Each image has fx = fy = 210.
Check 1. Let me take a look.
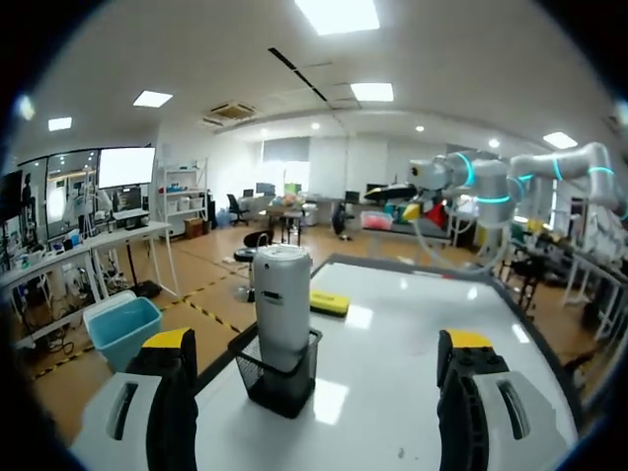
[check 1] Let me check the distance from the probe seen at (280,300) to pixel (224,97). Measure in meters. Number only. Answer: 3.83
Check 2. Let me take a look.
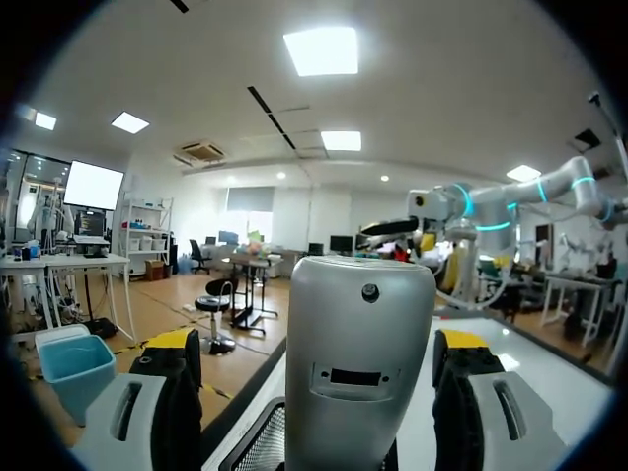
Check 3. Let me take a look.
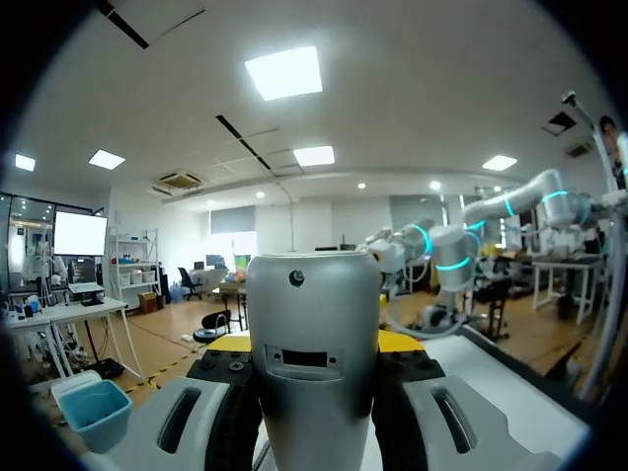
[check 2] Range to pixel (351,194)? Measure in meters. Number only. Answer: 4.91
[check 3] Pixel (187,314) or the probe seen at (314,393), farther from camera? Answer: pixel (187,314)
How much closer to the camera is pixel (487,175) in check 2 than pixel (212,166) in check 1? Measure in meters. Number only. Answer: 1.57
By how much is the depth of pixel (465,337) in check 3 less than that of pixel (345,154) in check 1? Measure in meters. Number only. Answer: 4.23
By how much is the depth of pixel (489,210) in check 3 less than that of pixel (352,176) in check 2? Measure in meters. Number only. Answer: 3.85
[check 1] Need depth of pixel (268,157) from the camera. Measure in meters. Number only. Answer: 5.45
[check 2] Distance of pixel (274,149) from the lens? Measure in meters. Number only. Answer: 3.59
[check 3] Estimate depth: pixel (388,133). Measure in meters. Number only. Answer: 2.53
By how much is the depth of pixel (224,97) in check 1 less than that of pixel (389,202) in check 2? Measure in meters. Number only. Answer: 2.00
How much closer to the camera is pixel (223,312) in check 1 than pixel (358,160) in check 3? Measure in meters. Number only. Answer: 1.84
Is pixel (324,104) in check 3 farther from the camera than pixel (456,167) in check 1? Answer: yes
